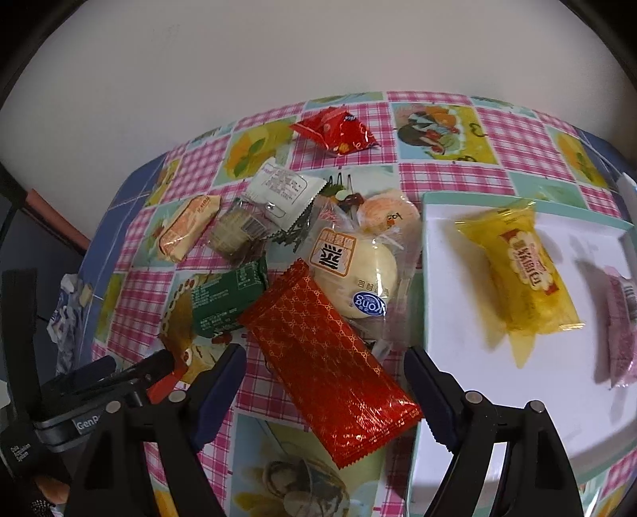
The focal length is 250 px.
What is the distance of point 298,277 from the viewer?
0.499 ft

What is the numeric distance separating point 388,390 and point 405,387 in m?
0.040

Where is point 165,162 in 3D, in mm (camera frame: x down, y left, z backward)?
(-251, 337, -399)

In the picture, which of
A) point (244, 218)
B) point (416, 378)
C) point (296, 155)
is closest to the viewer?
point (416, 378)

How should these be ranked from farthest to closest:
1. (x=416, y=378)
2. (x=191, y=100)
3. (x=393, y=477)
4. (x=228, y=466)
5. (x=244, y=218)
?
(x=191, y=100) > (x=244, y=218) > (x=228, y=466) > (x=393, y=477) > (x=416, y=378)

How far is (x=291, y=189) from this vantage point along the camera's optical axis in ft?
0.748

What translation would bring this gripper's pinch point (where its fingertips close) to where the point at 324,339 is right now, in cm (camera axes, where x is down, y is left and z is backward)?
(-0.3, 0.0, -0.6)

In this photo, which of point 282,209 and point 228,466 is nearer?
point 228,466

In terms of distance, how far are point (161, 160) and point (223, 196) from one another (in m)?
0.337

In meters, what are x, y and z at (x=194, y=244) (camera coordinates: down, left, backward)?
(-0.040, 0.147, -0.251)

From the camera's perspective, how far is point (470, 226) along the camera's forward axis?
15.3cm

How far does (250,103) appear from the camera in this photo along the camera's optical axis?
32.8 centimetres

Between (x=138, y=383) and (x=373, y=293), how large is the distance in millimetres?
152

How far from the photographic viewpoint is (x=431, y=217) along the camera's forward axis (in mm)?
183

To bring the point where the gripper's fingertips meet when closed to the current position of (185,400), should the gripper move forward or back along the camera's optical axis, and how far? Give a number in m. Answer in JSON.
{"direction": "back", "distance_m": 0.064}

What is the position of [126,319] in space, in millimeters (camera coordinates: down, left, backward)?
(53, 264, -248)

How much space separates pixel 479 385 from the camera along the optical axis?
0.129 metres

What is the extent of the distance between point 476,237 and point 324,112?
0.618 ft

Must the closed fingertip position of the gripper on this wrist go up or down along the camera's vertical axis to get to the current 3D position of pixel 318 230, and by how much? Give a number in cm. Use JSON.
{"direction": "up", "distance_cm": 6.9}

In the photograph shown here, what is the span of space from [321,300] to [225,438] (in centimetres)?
14.4

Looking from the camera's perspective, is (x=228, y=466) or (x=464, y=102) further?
(x=464, y=102)

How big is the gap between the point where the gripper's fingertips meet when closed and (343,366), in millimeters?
15

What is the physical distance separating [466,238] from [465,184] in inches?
2.70

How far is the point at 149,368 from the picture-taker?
0.126 meters

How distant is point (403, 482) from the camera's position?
0.117m

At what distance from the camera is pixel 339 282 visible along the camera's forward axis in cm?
14.6

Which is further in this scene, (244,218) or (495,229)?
(244,218)
